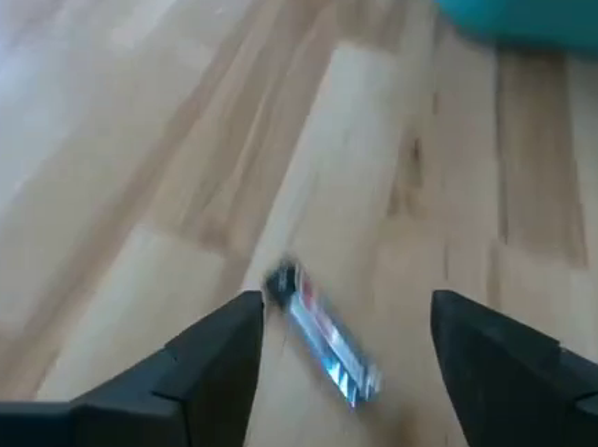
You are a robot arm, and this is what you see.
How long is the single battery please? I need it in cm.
5.4 centimeters
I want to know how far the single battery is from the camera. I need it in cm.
14.8 centimeters
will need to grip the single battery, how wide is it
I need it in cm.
1.4 centimeters
